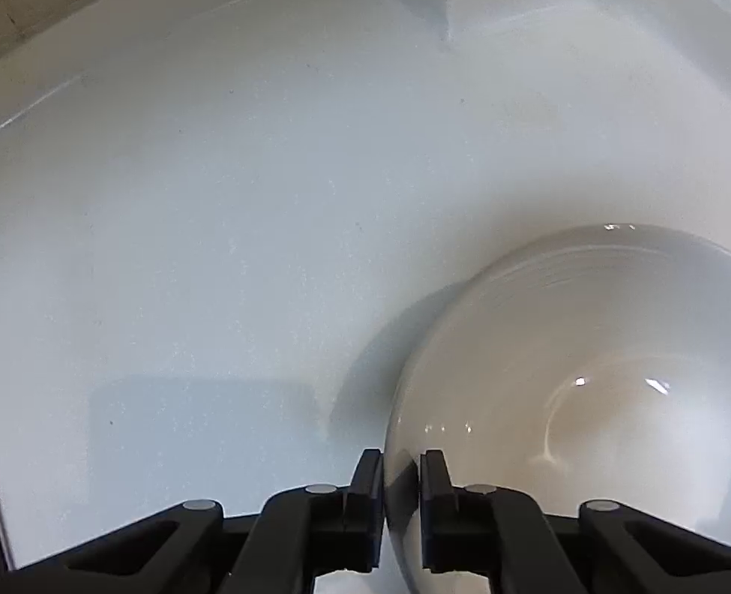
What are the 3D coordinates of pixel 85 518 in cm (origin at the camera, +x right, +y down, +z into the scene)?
(-13.3, 9.8, 18.3)

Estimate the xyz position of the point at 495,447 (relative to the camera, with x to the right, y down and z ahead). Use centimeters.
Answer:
(4.6, 5.4, 16.5)

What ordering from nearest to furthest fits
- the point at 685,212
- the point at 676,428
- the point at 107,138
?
the point at 676,428 → the point at 685,212 → the point at 107,138

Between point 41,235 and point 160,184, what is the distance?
3.67 inches

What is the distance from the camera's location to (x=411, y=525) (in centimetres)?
12.7

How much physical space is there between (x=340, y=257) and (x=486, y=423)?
0.104 meters

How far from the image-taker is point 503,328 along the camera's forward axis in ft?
0.542

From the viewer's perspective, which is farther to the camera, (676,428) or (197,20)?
(197,20)

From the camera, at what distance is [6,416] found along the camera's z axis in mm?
213

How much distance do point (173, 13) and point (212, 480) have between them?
0.370 meters

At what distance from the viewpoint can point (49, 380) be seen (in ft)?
0.720

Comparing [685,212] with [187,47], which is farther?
[187,47]

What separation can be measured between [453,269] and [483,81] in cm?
13.8

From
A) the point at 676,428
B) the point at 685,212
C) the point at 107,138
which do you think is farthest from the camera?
the point at 107,138

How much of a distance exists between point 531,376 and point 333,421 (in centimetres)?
8.0

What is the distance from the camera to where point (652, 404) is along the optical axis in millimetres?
163

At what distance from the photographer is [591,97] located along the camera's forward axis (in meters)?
0.260

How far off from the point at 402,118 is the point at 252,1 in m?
0.212

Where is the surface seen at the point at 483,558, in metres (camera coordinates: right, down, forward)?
(0.023, 0.053, 0.087)

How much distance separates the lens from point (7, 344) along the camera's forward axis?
235mm

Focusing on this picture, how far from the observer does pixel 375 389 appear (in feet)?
0.644

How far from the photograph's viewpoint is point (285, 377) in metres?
0.204
